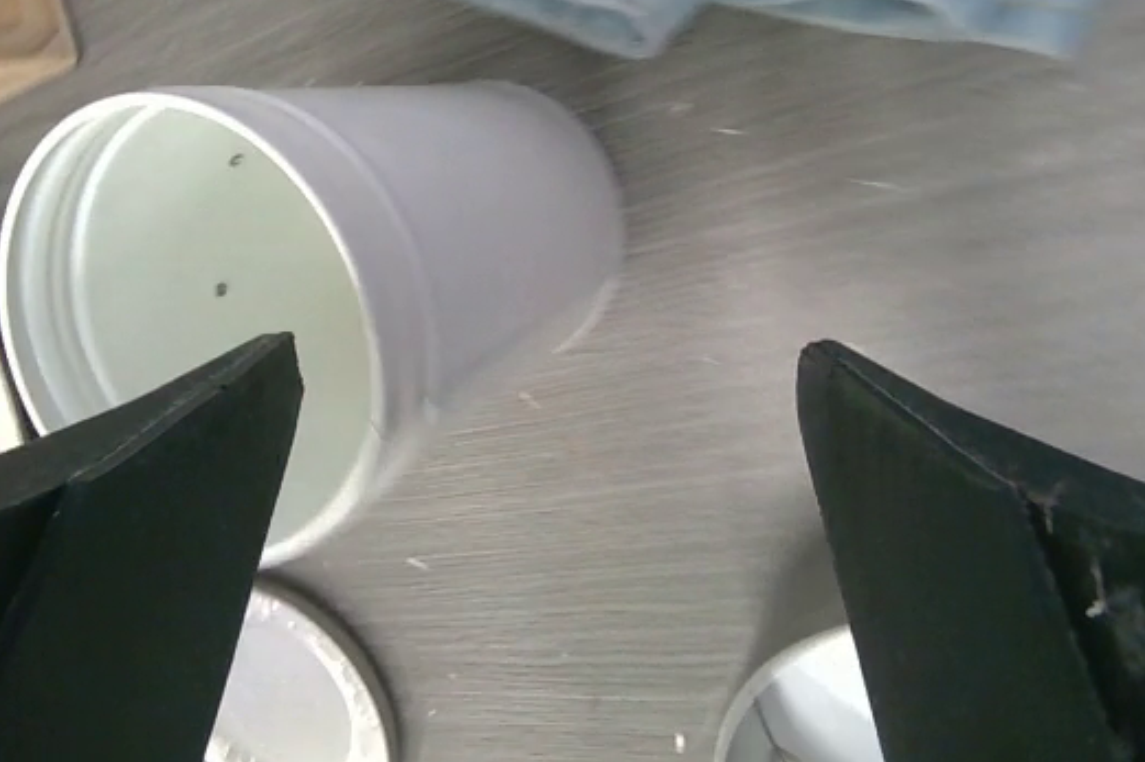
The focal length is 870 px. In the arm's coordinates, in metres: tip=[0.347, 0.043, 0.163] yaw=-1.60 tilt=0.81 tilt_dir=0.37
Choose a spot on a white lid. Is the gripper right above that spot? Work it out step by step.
White lid: pixel (308, 706)
Where the gripper would land: (723, 246)
Gap right in the image: about -0.188 m
Gap up in the image: about -0.226 m
Image right, in the arm's axes = (cos(yaw), sin(yaw)) = (cos(-1.60), sin(-1.60)) = (-0.029, -1.000)
Image up, in the arm's axes = (-sin(yaw), cos(yaw)) = (1.000, -0.029)
Move = gap right * image right + gap up * image up = -0.188 * (-0.029, -1.000) + (-0.226) * (1.000, -0.029) = (-0.221, 0.195) m
New position = tip + move = (0.347, 0.043) + (-0.221, 0.195) = (0.126, 0.238) m
Distance to move = sqrt((-0.221)^2 + 0.195^2) = 0.295 m
Lined up (within 0.02 m)? 0.295 >= 0.02, so no
